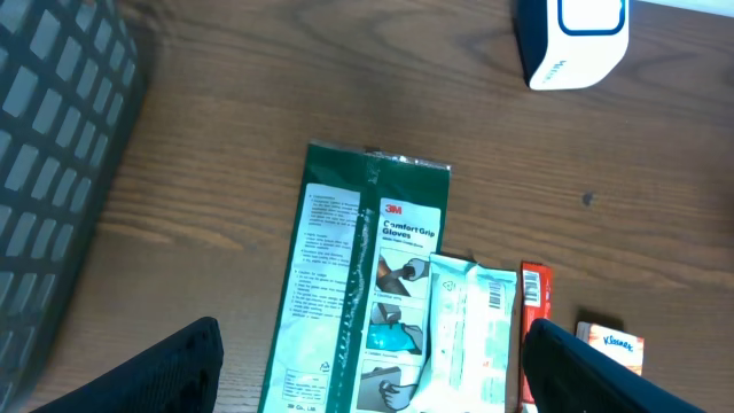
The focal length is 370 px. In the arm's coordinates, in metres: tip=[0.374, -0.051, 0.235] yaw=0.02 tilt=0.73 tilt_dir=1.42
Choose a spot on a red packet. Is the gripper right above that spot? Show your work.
Red packet: at (536, 274)
Where the gripper would land: (327, 315)
Error right in the image: about 0.197 m
Error up in the image: about 0.037 m
Image right, in the arm's axes = (cos(yaw), sin(yaw)) = (cos(0.02), sin(0.02)) = (1.000, 0.020)
Image up, in the arm's axes = (-sin(yaw), cos(yaw)) = (-0.020, 1.000)
Move = error right * image right + error up * image up = 0.197 * (1.000, 0.020) + 0.037 * (-0.020, 1.000) = (0.196, 0.041) m
Target = tip + move = (0.374, -0.051) + (0.196, 0.041) = (0.570, -0.010) m
Distance to move = sqrt(0.196^2 + 0.041^2) = 0.200 m
Lined up (within 0.02 m)? 0.200 >= 0.02, so no
